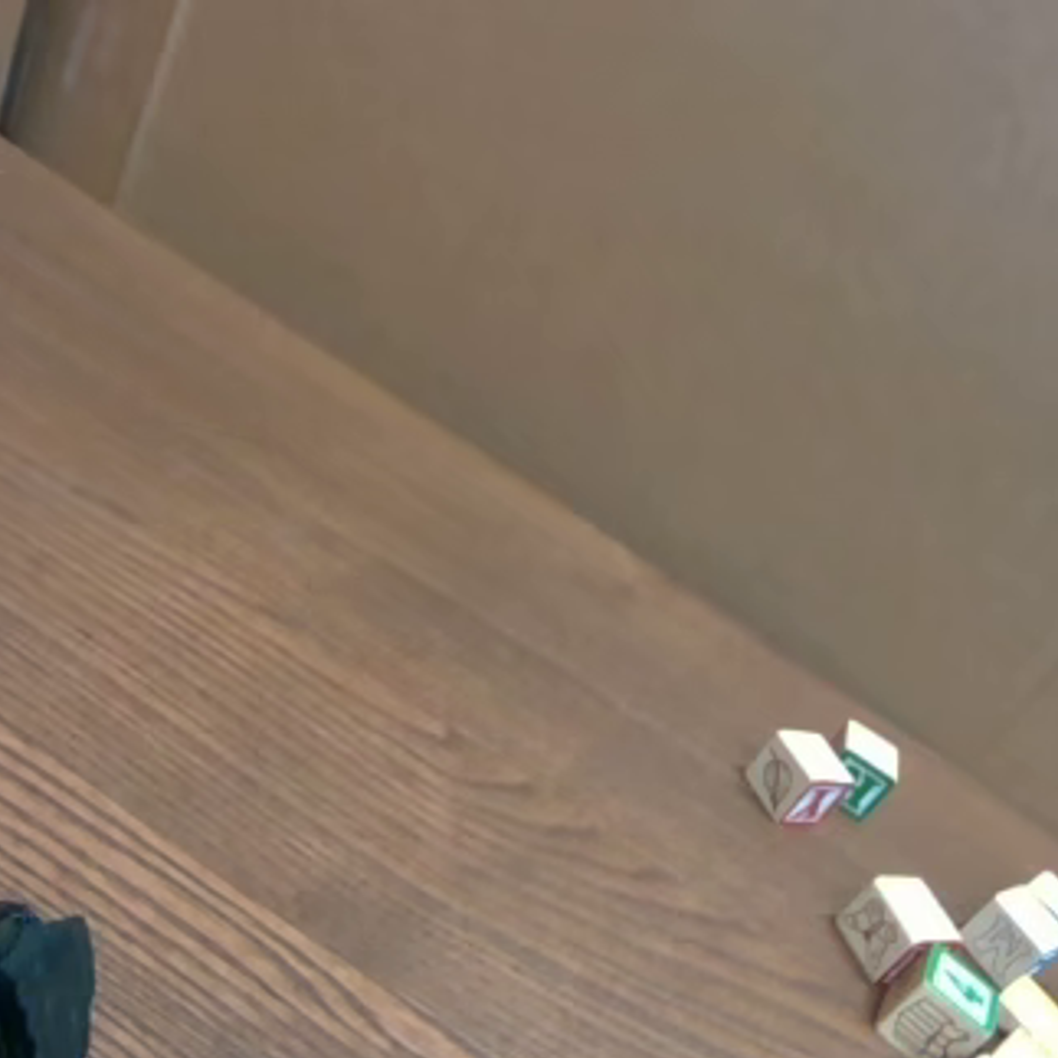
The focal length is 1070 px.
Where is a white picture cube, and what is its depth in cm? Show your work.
Position in the image: (895, 918)
Opposite edges: (854, 947), (935, 898)
Apparent size = sqrt((935 - 854)^2 + (947 - 898)^2) = 95 px
Physical size ≈ 3.8 cm
Distance from the camera = focal length * physical size / apparent size = 1070 * 3.8 / 95 = 42.8 cm
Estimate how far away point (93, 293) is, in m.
0.552
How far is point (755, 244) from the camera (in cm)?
57.8
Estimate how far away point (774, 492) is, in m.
0.620
